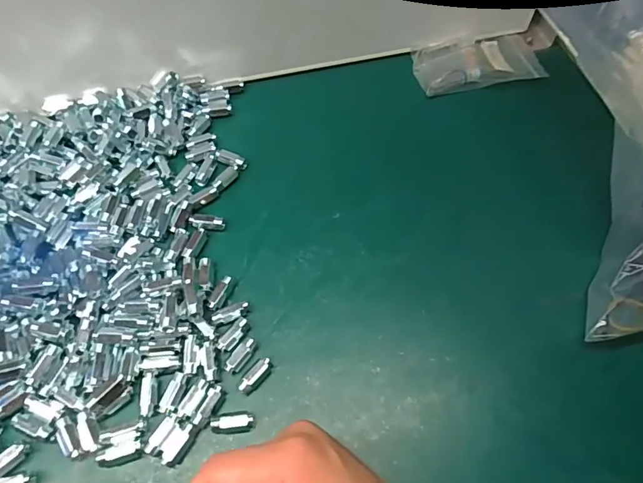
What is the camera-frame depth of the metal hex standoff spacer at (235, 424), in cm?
30.2
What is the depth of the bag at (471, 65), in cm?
46.1
